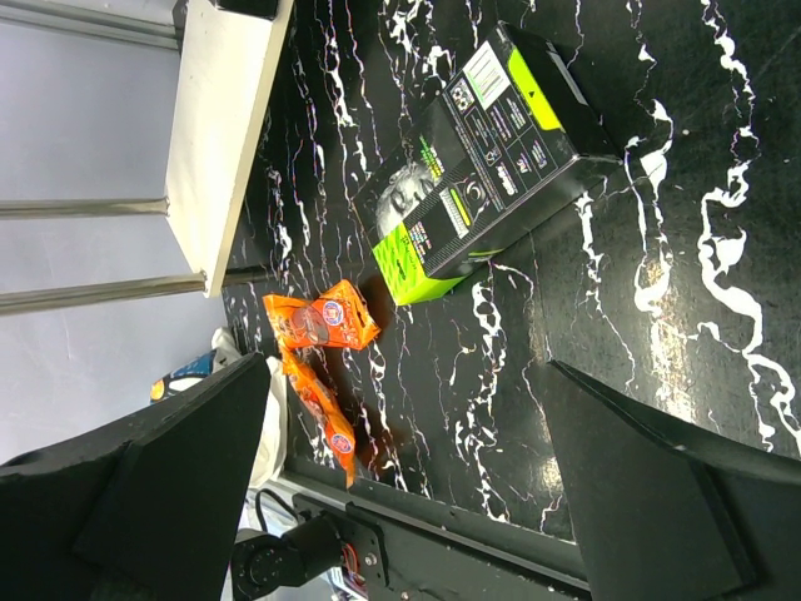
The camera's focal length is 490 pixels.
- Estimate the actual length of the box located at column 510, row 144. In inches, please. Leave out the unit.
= 7.2
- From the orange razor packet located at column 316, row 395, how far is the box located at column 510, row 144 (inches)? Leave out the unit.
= 15.0
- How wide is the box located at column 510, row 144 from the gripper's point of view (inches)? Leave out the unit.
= 4.2
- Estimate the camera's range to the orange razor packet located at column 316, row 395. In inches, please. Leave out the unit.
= 22.3
